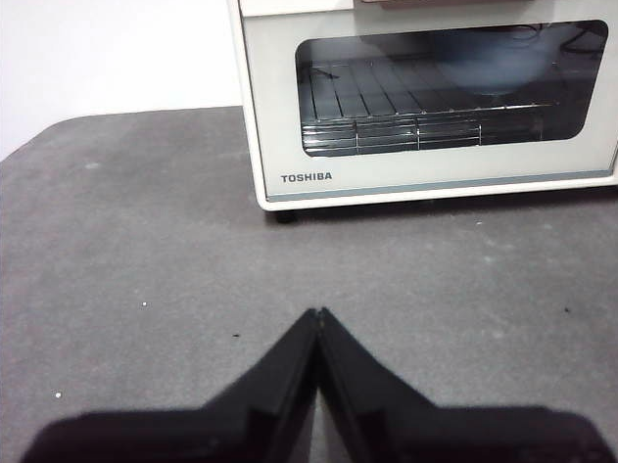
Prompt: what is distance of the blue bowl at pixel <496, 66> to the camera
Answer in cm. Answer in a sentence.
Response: It's roughly 32.4 centimeters from the lens.

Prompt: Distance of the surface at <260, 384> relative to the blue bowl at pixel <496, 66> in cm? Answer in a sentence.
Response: The distance is about 31.6 centimeters.

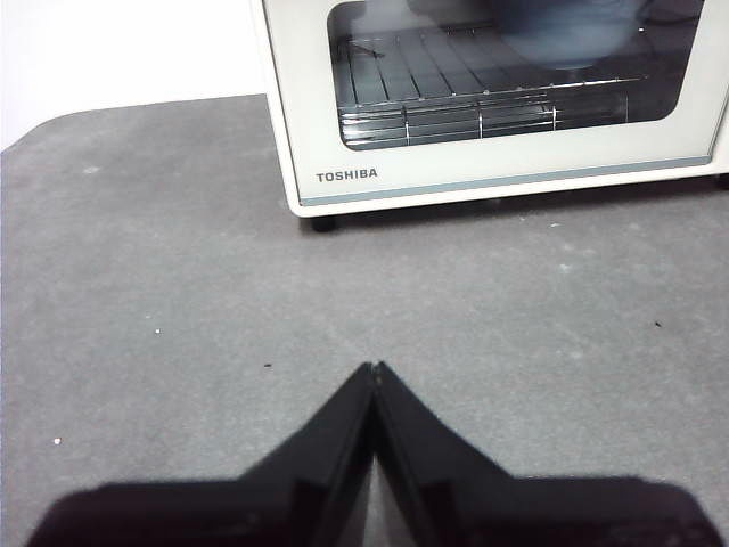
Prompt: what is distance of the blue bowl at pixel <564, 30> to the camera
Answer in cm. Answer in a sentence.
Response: It's roughly 31.1 centimeters from the lens.

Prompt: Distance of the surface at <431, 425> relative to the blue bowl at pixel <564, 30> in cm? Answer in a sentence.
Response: The distance is about 29.6 centimeters.

